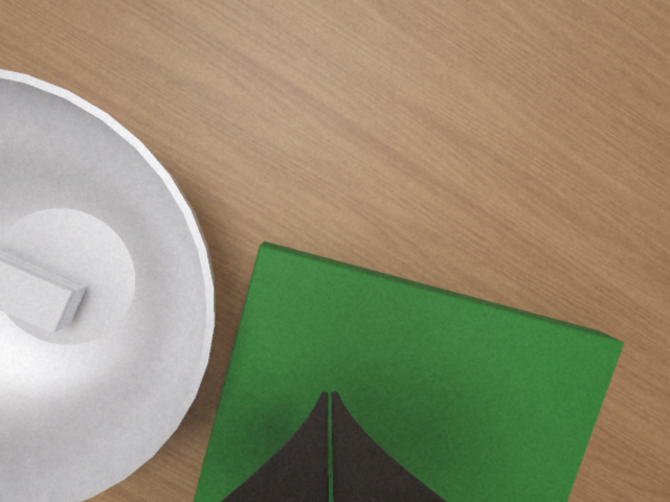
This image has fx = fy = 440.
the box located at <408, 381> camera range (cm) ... 22.6
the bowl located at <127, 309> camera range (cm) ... 23.2
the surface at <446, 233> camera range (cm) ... 24.0
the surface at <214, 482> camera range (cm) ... 22.7
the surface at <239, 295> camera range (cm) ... 23.8
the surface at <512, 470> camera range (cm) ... 23.5
